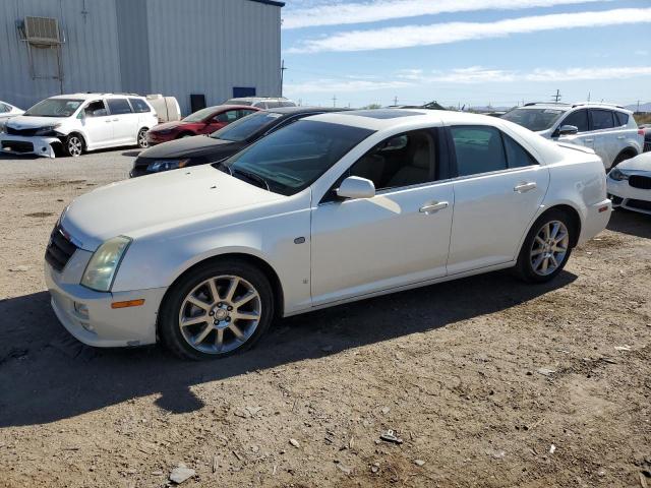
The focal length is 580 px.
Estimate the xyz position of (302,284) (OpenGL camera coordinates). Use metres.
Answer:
(-0.16, -0.28, -4.05)

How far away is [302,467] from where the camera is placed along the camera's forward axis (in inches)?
113

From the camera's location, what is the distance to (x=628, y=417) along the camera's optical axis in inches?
133

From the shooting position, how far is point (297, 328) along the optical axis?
443 centimetres

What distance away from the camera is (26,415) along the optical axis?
10.5ft

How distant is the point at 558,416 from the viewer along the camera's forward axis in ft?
11.1

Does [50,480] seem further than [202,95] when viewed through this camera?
No

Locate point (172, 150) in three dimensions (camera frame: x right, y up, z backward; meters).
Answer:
(-2.32, 1.41, -8.77)

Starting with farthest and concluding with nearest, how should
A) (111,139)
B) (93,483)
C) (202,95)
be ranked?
1. (202,95)
2. (111,139)
3. (93,483)

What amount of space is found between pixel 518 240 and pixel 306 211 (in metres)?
2.12

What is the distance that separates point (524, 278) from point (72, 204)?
3.94m

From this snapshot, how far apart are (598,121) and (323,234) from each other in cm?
875

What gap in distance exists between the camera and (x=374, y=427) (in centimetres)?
321

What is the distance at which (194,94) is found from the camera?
28.5 metres

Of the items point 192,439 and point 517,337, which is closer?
point 192,439

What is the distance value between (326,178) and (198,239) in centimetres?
104

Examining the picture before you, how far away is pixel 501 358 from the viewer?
4.05 meters

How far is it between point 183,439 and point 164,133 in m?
12.5

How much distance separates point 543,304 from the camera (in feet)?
16.6

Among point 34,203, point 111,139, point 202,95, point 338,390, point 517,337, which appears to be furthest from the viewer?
point 202,95

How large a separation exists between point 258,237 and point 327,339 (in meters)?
0.99

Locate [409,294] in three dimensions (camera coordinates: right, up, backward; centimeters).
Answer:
(75, -45, -518)
